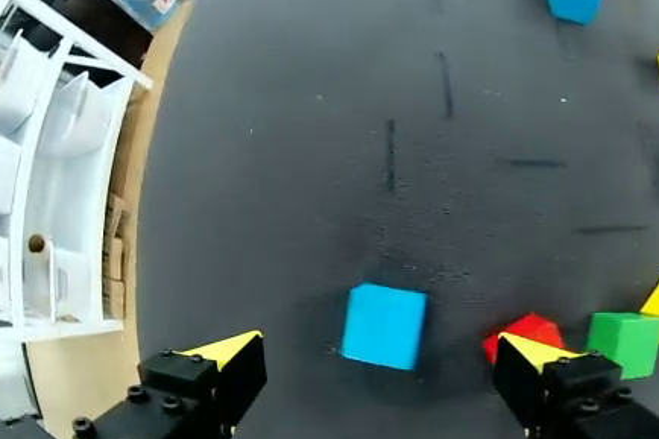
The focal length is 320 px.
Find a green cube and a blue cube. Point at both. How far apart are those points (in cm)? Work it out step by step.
Green cube: at (626, 336), depth: about 10.8 cm
Blue cube: at (383, 327), depth: about 12.5 cm
Gap across the image: about 11.3 cm
Depth gap = 12.5 - 10.8 = 1.7 cm
Distance = sqrt(gap across the image^2 + depth gap^2) = sqrt(11.3^2 + 1.7^2) = 11.4 cm
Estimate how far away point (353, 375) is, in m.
0.153
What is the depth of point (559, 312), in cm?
14.2
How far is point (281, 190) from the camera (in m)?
0.173
